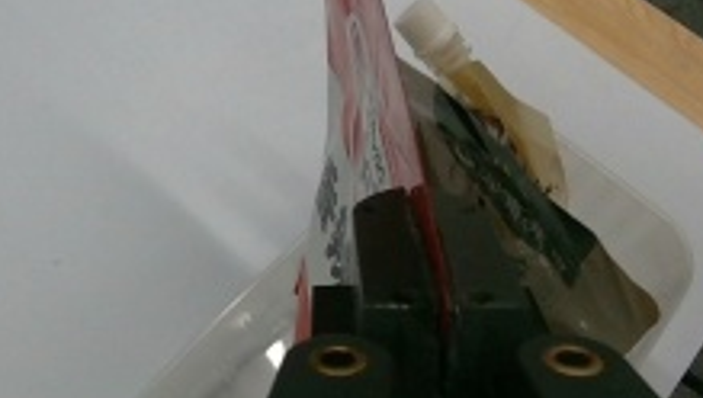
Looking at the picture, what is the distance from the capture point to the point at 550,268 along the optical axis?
24.5 centimetres

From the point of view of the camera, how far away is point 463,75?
251 mm

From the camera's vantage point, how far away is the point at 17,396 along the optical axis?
33.1 centimetres

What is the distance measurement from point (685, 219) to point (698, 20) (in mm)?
1086

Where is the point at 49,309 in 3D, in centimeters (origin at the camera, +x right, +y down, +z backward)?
(-15.2, 5.6, -35.1)

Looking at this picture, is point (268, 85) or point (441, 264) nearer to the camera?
point (441, 264)

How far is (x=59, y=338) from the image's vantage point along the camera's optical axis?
0.345 meters

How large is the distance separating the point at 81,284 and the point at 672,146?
35.7 cm

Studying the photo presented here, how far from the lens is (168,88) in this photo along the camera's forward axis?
1.365ft

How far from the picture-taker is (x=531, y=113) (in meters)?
0.238

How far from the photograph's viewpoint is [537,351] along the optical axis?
73mm

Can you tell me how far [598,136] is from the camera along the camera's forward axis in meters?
0.434

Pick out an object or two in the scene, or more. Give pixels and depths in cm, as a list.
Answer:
- spouted brown pouch (508, 178): 23.6 cm

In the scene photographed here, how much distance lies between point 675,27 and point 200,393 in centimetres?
41.5

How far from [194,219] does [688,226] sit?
28.8 cm

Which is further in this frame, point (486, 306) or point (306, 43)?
point (306, 43)

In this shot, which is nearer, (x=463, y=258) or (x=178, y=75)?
(x=463, y=258)

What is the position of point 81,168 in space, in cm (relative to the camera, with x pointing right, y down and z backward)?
(-15.0, -1.7, -38.7)
